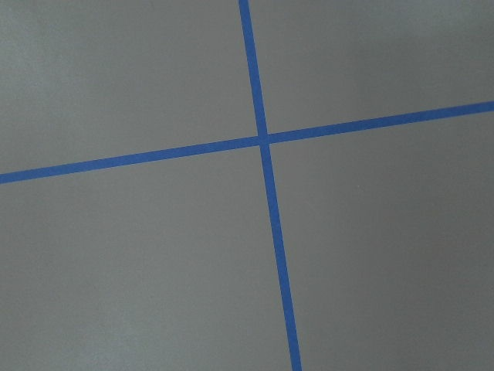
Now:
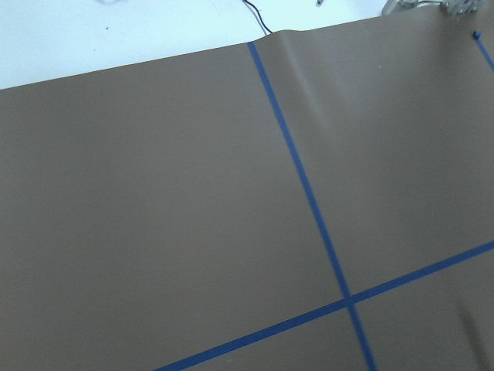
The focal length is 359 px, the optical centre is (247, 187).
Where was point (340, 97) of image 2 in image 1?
out of view
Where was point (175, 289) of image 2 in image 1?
[421, 37]
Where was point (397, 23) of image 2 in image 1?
out of view
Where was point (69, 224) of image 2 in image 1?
out of view
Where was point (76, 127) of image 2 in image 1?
out of view
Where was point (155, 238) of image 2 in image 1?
out of view
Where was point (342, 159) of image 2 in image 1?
out of view
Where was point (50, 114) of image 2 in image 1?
out of view
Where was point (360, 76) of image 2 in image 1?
out of view
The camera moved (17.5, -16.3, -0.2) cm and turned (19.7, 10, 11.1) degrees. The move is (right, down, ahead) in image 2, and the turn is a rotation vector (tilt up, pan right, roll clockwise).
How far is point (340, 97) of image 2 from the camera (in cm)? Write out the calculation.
Same point in image 1: out of view, so can't triangulate
Depth by eye ~ 54.3 cm
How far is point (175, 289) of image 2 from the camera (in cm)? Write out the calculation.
Same point in image 1: (421, 37)
Lens distortion: small
Without the rotation = (421, 37) rotated by (-19.7, -10, -11.1) degrees = (322, 152)
Disparity in x = 322 - 175 = 147 px
Pixels from centre = 322 - 247 = 75 px
Depth = (focal length * move right - pixels from centre * move ahead) / disparity = (359 * 17.5 - 75 * (-0.2)) / 147 = (6282.5 - (-15)) / 147 = 6297.5 / 147 = 42.8 cm
